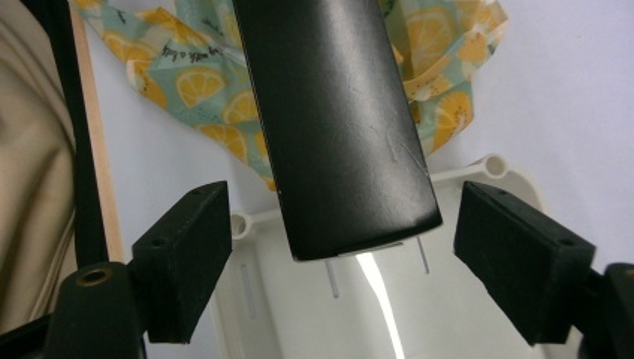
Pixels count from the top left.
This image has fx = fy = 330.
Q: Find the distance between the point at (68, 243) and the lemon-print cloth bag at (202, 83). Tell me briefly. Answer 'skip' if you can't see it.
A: About 21.5 cm, straight-line.
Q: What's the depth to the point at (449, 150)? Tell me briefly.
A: Depth: 23.9 cm.
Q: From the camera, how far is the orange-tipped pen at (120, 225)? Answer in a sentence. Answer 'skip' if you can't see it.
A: skip
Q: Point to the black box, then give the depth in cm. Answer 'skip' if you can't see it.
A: (337, 112), 9.6 cm
